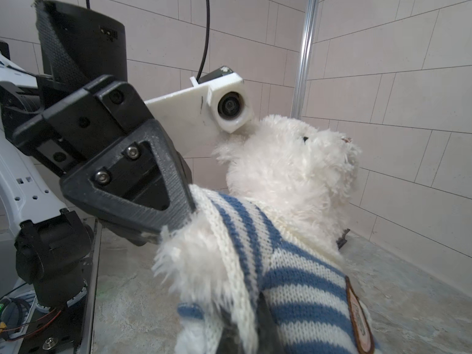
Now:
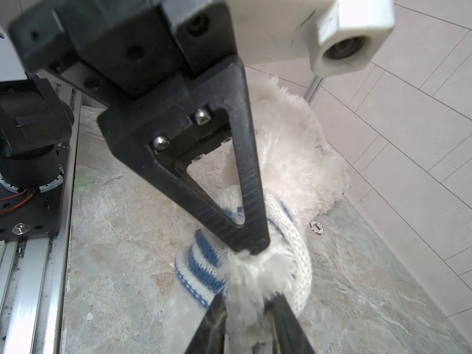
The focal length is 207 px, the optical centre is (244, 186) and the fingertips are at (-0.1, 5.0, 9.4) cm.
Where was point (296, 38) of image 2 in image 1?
[204, 119]
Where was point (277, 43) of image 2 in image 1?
[195, 127]
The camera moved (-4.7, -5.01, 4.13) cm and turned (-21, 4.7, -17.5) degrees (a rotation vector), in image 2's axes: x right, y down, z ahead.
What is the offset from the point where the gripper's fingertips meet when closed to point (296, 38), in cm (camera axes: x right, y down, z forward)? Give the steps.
In image 1: (204, 119)
Lens distortion: small
Without the rotation = (204, 119) rotated by (21, -4.7, 17.5) degrees = (216, 2)
Shift in x = 216 - 296 = -80 px
Pixels from centre = 216 - 244 = -28 px
Depth = (focal length · move right - pixels from centre · move ahead) / shift = (207 · (-4.7) - (-28) · 4.13) / (-80) = (-972.9 - (-115.64)) / (-80) = -857.26 / (-80) = 10.7 cm
Right of the camera ≈ 2.7 cm
Down from the camera ≈ -7.2 cm
From the fingertips = (right, down, depth) - fingertips = (2.7, -7.2, 10.7) - (-0.1, 5.0, 9.4) = (2.8, -12.2, 1.3) cm
If I closed now, would that point be between the fingertips? no
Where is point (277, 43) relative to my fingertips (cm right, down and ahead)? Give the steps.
In image 1: (195, 127)
Lens distortion: small
Without the rotation = (195, 127) rotated by (21, -4.7, 17.5) degrees = (202, 10)
Shift in x = 202 - 277 = -75 px
Pixels from centre = 202 - 244 = -42 px
Depth = (focal length · move right - pixels from centre · move ahead) / shift = (207 · (-4.7) - (-42) · 4.13) / (-75) = (-972.9 - (-173.46)) / (-75) = -799.44 / (-75) = 10.7 cm
Right of the camera ≈ 1.7 cm
Down from the camera ≈ -6.9 cm
From the fingertips = (right, down, depth) - fingertips = (1.7, -6.9, 10.7) - (-0.1, 5.0, 9.4) = (1.8, -11.9, 1.3) cm
If I closed now, would that point be between the fingertips? no
